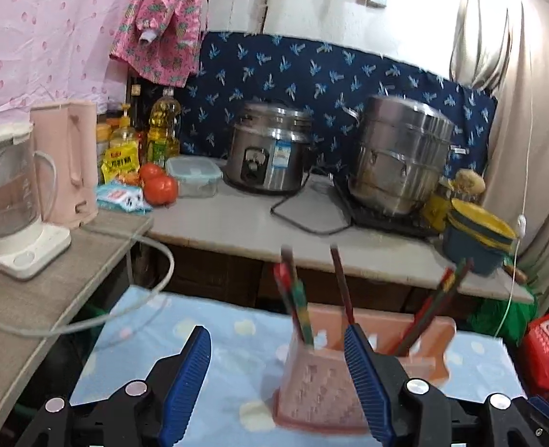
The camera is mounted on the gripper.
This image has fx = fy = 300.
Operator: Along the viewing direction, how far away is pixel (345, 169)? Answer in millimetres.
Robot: 1157 mm
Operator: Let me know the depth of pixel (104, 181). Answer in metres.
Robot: 0.698 m
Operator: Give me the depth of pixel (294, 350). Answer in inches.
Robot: 9.9 in
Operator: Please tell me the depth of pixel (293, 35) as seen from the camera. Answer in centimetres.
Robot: 100.3 cm
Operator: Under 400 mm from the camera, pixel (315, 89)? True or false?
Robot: False
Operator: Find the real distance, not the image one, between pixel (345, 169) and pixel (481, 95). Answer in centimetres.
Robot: 69.0 cm
